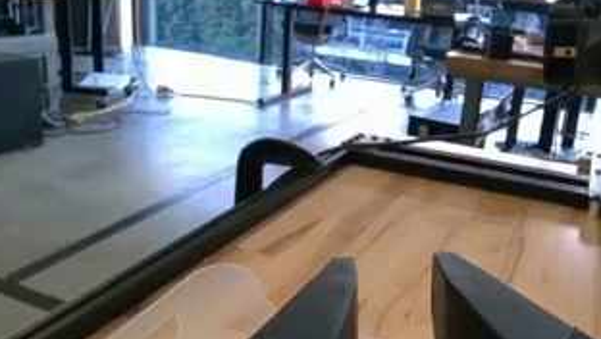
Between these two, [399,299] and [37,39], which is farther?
[37,39]

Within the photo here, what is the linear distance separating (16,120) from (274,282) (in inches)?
130.64

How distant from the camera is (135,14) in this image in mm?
5477

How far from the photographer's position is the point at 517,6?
341.8cm

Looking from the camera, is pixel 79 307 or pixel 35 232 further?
pixel 35 232

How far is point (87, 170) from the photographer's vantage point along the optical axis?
3300mm

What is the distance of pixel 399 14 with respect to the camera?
459.6 cm

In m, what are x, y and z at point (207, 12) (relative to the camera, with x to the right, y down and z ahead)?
(-0.774, -1.319, 5.304)

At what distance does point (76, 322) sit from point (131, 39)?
5399mm

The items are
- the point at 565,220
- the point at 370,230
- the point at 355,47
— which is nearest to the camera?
the point at 370,230

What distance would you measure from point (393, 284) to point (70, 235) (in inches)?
89.15

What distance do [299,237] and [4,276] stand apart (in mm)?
1935

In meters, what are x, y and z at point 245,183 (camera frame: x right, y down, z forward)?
(-0.065, 0.018, 0.761)

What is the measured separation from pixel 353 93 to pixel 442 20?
1.008m

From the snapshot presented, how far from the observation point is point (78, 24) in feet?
14.959

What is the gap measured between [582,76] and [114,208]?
2.540 metres

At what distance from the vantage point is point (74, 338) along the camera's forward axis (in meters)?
0.417

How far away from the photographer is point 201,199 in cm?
300.4

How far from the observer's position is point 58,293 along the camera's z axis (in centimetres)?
211.4

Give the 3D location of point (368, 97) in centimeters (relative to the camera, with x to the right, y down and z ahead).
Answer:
(55.0, -57.0, 493.0)

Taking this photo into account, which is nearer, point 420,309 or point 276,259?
point 420,309

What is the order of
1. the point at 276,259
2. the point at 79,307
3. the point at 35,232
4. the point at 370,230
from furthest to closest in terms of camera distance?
the point at 35,232, the point at 370,230, the point at 276,259, the point at 79,307

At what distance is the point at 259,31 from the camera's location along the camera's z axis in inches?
203.87
